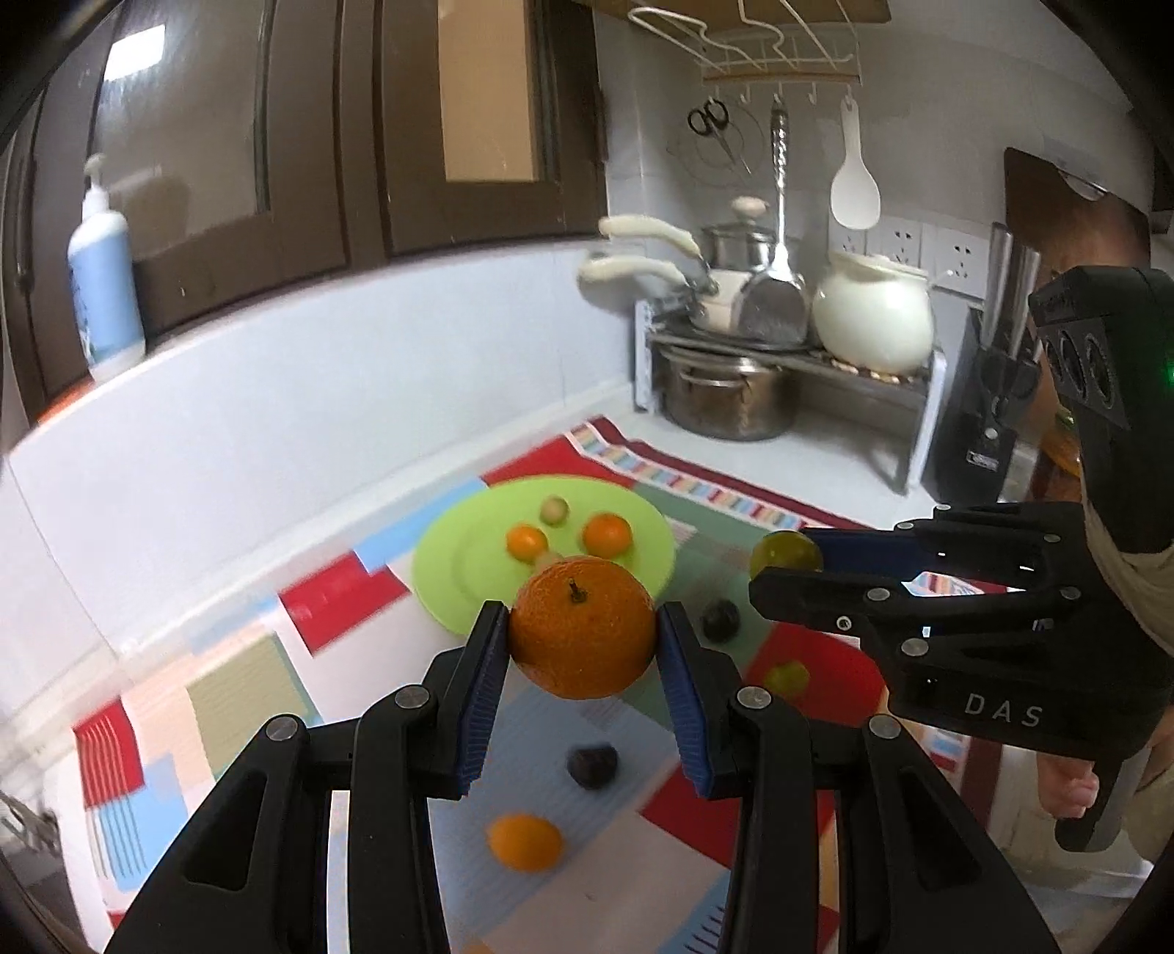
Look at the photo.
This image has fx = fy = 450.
> Suppose the orange at (580, 621) is pushed on its left side, camera view. Does it slide toward the green fruit at (784, 548)?
Yes.
> If you reflected this image in a mirror held along its side edge, would the reflection show the green fruit at (784, 548) to the right or left of the orange at (580, 621)?
Left.
> In a depth map where nearer surfaces are rendered brighter, which of the green fruit at (784, 548) or the orange at (580, 621) would appear darker?
The green fruit.
